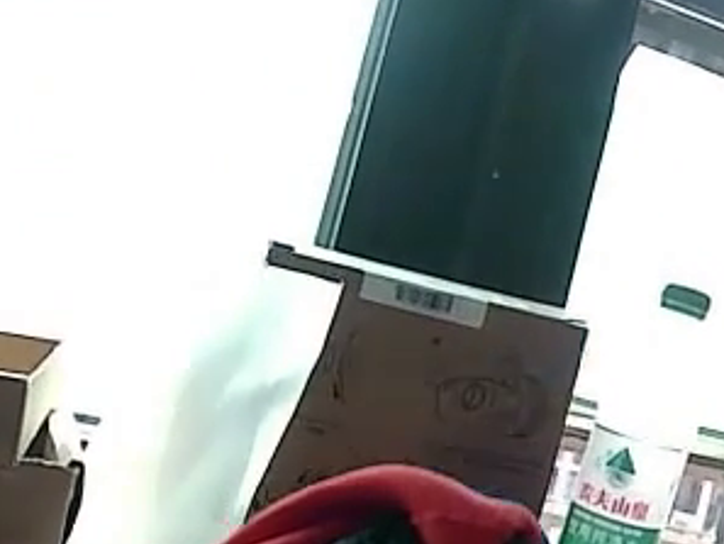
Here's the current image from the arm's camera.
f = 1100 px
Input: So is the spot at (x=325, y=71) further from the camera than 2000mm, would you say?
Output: No.
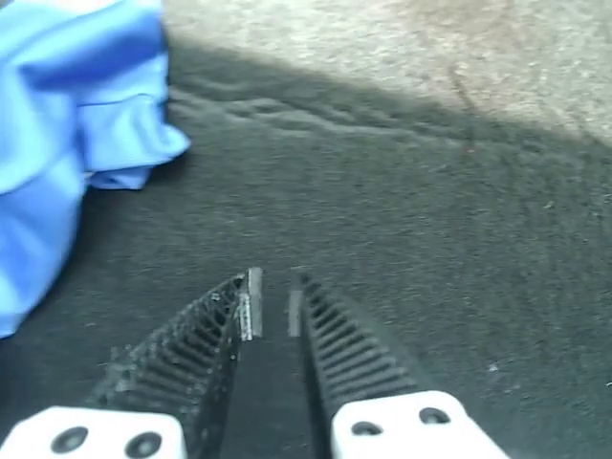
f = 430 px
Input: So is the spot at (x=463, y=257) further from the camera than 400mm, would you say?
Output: No.
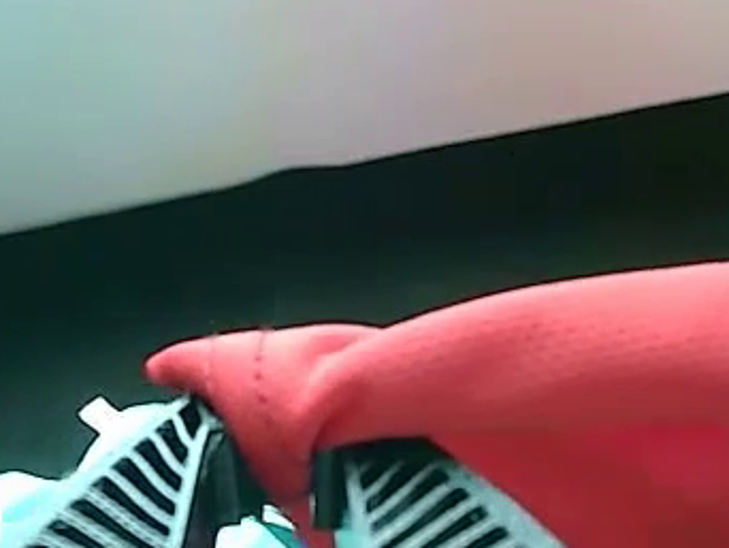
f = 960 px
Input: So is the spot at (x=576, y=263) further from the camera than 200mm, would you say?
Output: Yes.
